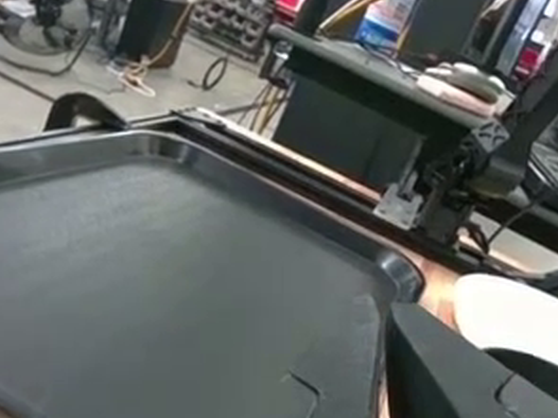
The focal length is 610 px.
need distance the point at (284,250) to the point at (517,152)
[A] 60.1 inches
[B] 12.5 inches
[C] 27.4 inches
[B]
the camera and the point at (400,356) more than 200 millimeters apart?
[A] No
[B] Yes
[A]
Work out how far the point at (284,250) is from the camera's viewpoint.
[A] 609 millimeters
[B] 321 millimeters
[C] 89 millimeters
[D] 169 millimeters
[A]
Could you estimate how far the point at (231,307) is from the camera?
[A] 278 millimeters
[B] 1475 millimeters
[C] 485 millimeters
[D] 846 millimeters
[C]
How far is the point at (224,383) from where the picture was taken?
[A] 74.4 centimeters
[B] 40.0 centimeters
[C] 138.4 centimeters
[B]
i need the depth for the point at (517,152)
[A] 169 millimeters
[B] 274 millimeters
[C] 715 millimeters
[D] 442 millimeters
[C]
